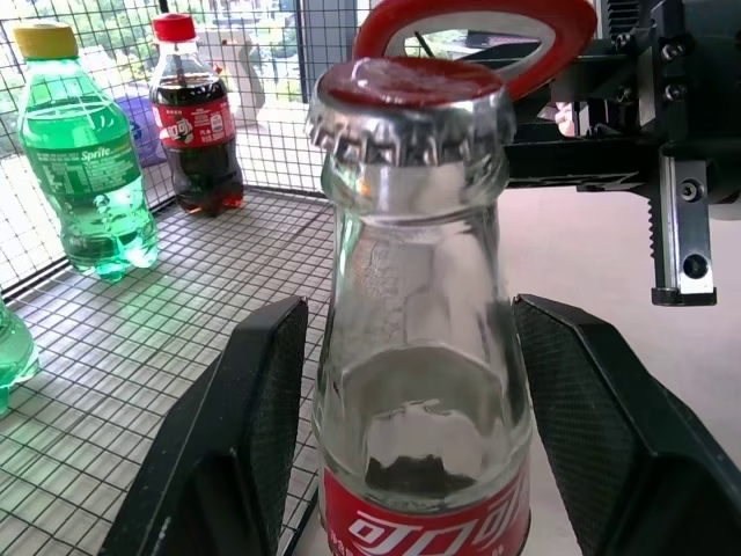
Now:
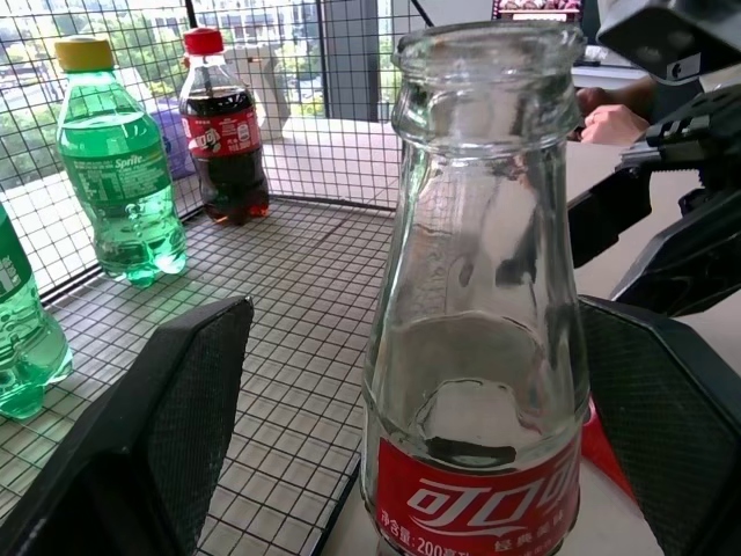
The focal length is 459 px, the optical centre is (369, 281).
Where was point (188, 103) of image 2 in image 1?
[158, 92]
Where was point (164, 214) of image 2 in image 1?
[134, 207]
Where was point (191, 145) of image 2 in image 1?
[162, 135]
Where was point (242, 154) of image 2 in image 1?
[215, 145]
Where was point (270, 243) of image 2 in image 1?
[244, 237]
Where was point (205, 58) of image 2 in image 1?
[176, 45]
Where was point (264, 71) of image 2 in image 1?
[238, 57]
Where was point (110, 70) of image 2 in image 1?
[74, 57]
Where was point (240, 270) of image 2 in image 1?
[213, 264]
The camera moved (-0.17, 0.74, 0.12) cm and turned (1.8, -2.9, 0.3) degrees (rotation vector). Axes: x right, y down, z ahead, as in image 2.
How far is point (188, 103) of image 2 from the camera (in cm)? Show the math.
Same point in image 1: (158, 92)
Lens distortion: small
With the camera's turn undone = (158, 92) rotated by (-1.8, 2.9, -0.3) degrees = (187, 113)
Shift in y = 113 - 103 = 10 px
Pixels from centre = 113 - 281 = -168 px
Depth = (focal length · move down - pixels from centre · move ahead) / shift = (459 · 0.74 - (-168) · 0.12) / 10 = (339.66 - (-20.16)) / 10 = 359.82 / 10 = 36.0 cm
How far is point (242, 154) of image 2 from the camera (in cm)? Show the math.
Same point in image 1: (215, 145)
Lens distortion: small
With the camera's turn undone = (215, 145) rotated by (-1.8, 2.9, -0.3) degrees = (241, 163)
Shift in y = 163 - 154 = 9 px, too small to triangulate
Depth ≈ 38.3 cm
